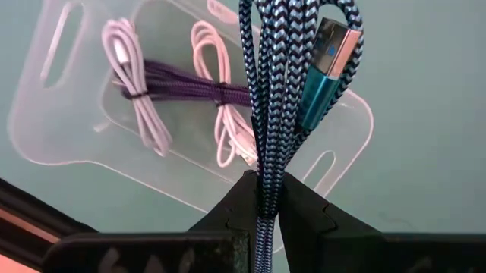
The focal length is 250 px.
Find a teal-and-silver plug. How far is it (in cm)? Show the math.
Pixel: (336, 39)
Endpoints: (300, 124), (342, 24)
Span in the image = sqrt((342 - 300)**2 + (124 - 24)**2) = 108 px
Physical span ~ 3.4 cm
Distance from the camera = focal length * physical span / span in the image = 250 * 3.4 / 108 = 7.9 cm
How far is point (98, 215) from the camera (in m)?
0.26
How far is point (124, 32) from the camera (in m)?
0.17
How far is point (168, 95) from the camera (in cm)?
20.4
